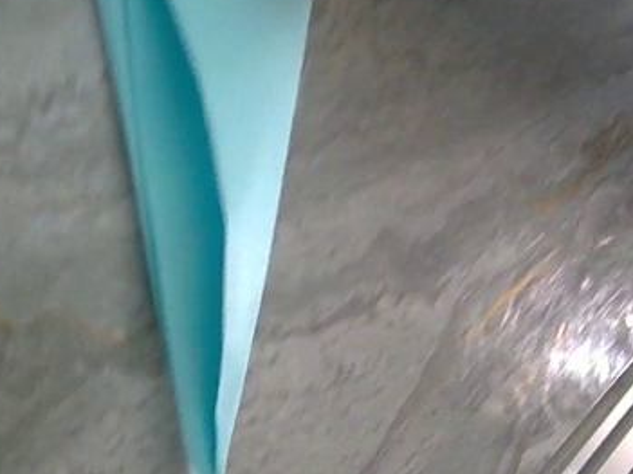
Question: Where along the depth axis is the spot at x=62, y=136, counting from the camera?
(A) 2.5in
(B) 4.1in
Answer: B

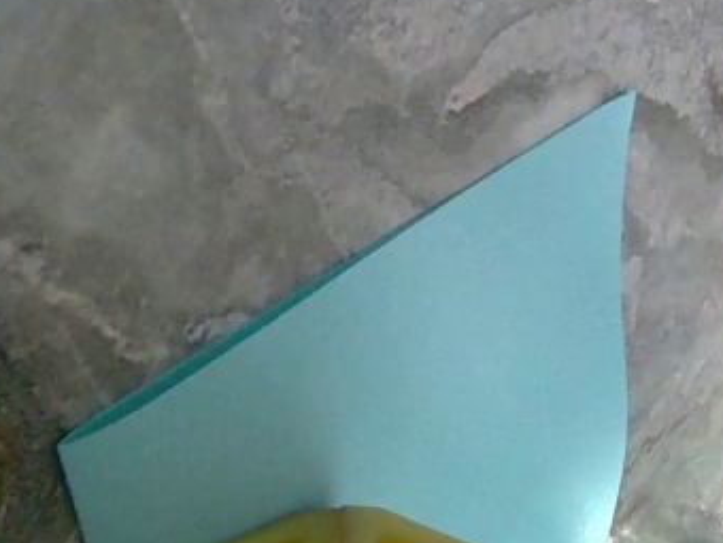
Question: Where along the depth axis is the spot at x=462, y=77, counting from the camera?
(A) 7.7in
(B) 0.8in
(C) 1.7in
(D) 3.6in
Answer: D

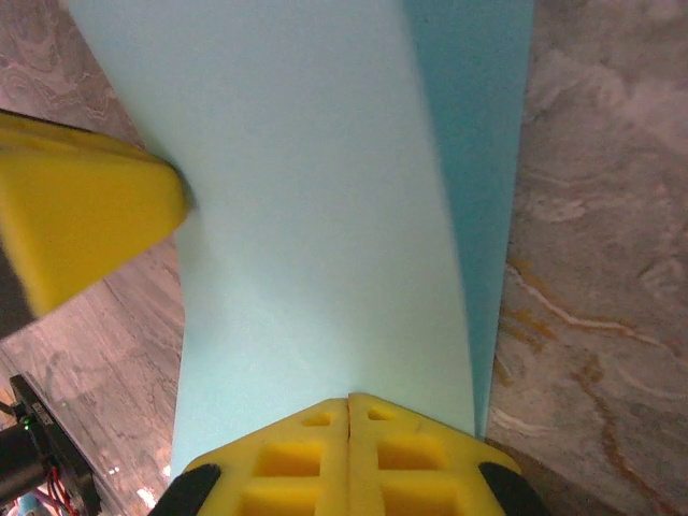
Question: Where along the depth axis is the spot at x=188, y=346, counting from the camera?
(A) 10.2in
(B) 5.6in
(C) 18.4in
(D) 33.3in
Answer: B

